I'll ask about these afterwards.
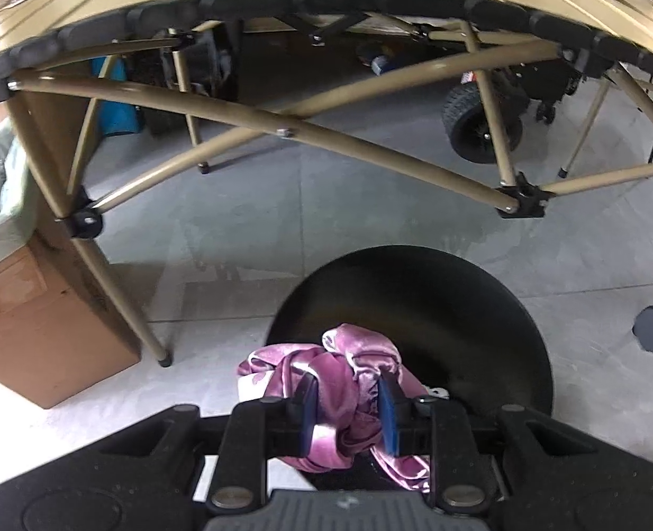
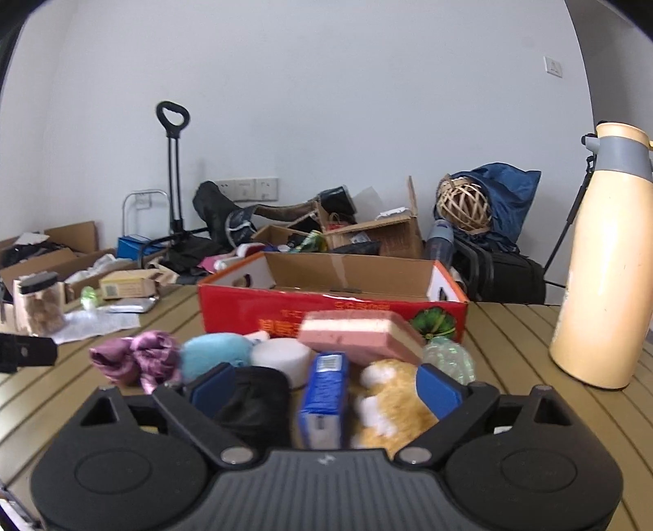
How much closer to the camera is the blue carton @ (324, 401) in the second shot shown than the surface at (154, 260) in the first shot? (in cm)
48.5 centimetres
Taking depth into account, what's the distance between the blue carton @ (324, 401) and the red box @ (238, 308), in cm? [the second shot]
21.8 centimetres
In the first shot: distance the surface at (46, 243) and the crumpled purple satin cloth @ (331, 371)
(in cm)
35.4 centimetres
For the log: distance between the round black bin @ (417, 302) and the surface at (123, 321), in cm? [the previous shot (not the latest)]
43.7 centimetres
